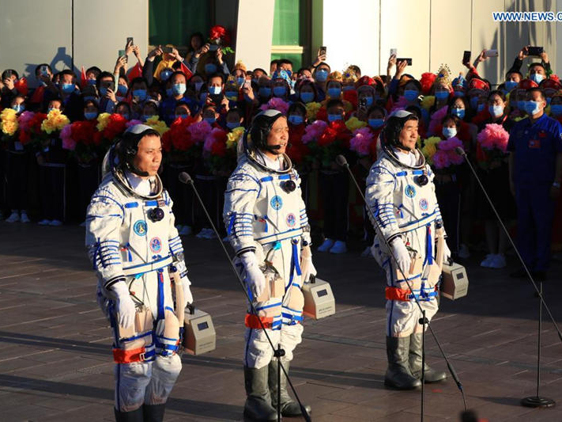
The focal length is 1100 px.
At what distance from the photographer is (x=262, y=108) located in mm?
16264

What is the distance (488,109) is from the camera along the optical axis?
15.0 m

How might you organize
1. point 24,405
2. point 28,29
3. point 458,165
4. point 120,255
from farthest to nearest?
1. point 28,29
2. point 458,165
3. point 24,405
4. point 120,255

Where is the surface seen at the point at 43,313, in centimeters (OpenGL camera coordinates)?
(-251, -108, -1167)

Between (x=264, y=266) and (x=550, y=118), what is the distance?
6663mm

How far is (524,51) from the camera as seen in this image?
20.4 meters

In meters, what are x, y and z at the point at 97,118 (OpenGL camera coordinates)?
(-2.91, 1.47, -17.48)

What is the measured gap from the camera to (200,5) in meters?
24.9

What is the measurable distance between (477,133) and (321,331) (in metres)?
4.97

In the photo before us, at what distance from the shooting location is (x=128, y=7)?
919 inches

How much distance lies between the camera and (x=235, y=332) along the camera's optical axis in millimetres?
10755

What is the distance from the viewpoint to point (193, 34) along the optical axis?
79.1ft

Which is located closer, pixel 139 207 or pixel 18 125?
pixel 139 207

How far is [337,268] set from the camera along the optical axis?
47.1 feet

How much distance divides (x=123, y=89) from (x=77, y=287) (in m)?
7.53

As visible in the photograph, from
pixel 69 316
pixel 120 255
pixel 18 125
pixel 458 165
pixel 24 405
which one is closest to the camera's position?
pixel 120 255

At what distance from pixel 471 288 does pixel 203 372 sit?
15.5 ft

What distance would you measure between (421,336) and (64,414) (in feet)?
9.82

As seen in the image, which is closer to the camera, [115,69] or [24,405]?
[24,405]

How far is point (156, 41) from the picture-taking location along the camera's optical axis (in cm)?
2440

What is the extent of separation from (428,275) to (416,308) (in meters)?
0.28

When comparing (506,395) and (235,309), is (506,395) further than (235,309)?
No

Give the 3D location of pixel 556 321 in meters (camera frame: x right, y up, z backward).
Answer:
(2.81, -1.13, -11.23)
